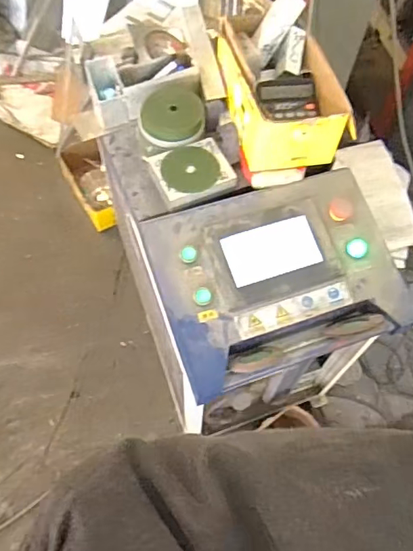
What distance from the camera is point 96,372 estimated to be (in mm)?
1402

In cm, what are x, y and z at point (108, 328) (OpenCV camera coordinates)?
(-27.8, 15.1, 146.0)

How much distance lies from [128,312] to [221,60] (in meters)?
0.79

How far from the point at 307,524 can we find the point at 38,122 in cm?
178.7

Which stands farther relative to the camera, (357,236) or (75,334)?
(75,334)

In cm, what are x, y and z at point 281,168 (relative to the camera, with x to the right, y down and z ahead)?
(13.1, -18.5, 87.0)

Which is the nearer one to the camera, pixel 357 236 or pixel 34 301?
pixel 357 236

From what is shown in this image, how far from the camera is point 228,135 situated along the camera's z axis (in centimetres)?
87.3

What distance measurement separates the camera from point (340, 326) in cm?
82.3

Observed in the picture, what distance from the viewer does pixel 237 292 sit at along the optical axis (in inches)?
31.71

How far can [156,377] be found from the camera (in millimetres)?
1412

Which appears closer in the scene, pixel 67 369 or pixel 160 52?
pixel 160 52

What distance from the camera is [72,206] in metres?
1.62

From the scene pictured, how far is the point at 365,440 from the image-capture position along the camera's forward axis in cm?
18.7

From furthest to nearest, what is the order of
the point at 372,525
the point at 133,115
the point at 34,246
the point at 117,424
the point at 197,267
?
the point at 34,246, the point at 117,424, the point at 133,115, the point at 197,267, the point at 372,525

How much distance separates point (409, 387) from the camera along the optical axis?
142.2 centimetres

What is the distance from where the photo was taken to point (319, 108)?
0.88 metres

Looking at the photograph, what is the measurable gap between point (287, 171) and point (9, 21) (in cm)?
145.6

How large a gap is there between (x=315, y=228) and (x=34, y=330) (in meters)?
0.94

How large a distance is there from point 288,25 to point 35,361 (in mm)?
1058

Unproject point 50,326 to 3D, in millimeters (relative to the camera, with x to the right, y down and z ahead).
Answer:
(-444, 145, 1462)

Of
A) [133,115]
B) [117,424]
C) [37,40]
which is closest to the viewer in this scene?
[133,115]

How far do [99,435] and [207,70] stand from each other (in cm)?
94.2
